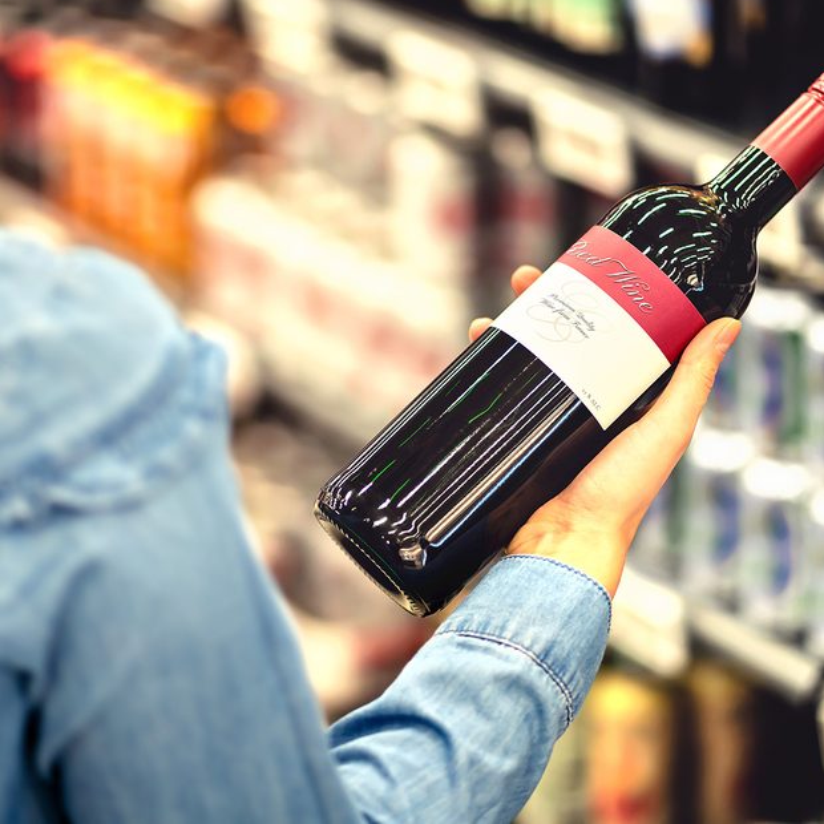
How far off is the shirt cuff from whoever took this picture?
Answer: approx. 109.0 cm
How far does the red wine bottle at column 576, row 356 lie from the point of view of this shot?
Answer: approx. 119.3 cm
